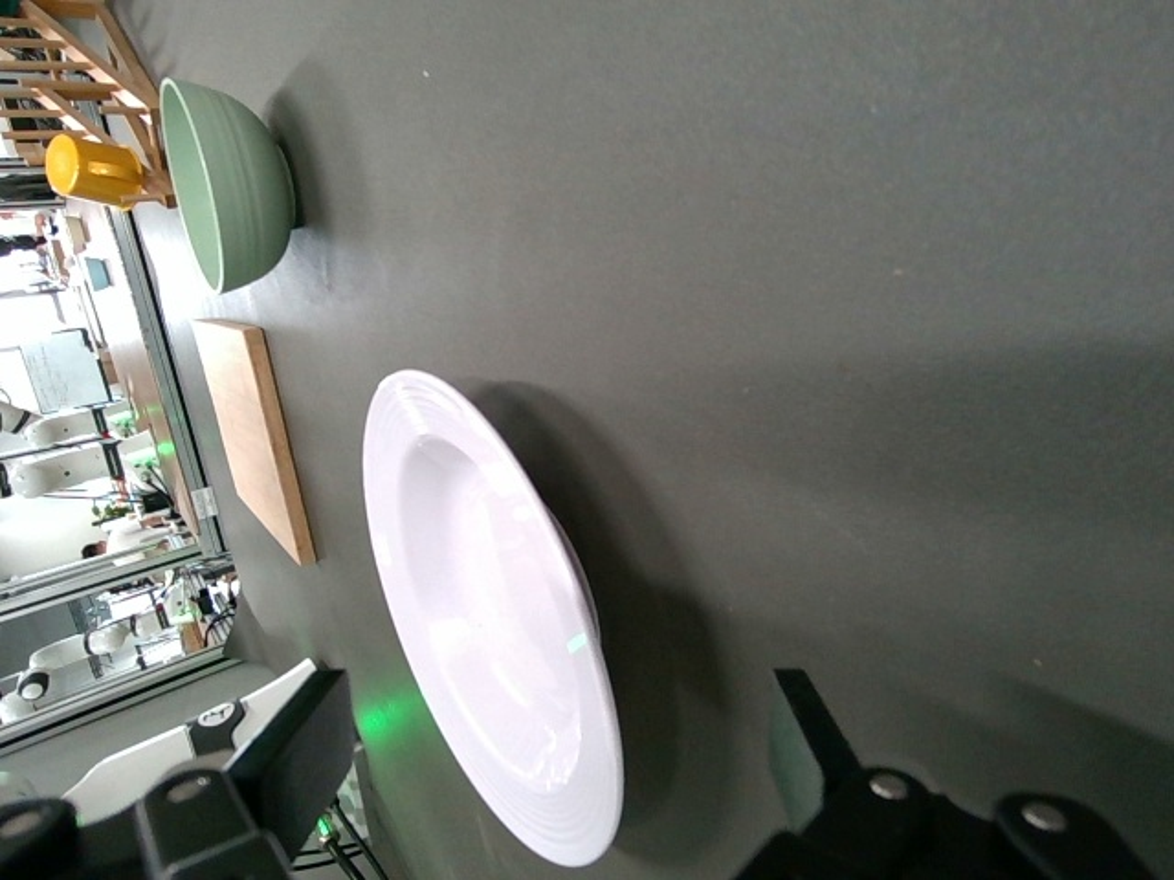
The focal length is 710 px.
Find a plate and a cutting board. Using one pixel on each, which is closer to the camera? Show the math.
Plate: pixel (479, 569), depth ≈ 34.1 cm
Cutting board: pixel (233, 352), depth ≈ 69.9 cm
Comparison: 34.1 < 69.9
Closer to the camera: plate
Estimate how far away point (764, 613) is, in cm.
20.8
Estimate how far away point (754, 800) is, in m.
0.235
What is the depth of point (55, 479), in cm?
220.3
